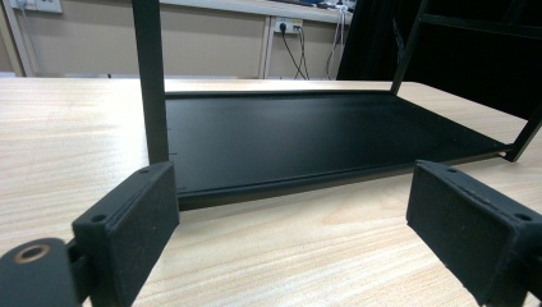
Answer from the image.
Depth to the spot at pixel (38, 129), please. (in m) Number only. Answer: 0.240
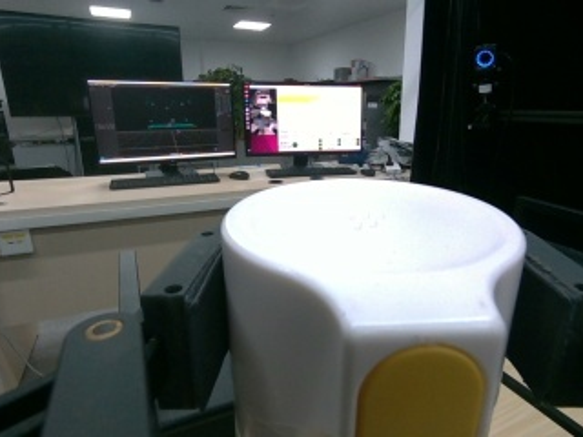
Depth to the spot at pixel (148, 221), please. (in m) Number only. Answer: 1.433
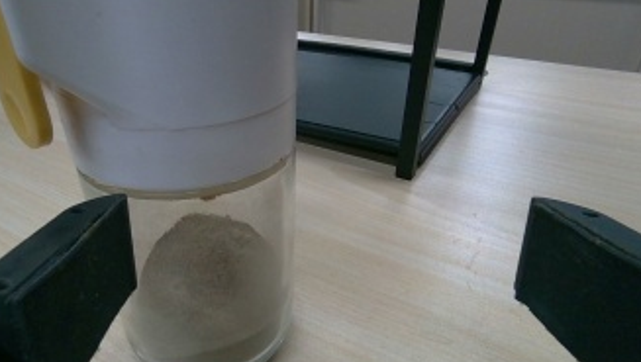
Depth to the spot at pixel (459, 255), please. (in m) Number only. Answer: 0.195
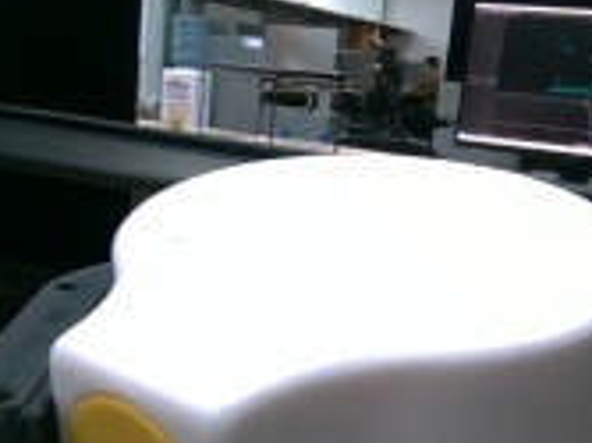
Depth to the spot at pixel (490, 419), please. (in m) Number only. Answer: 0.063
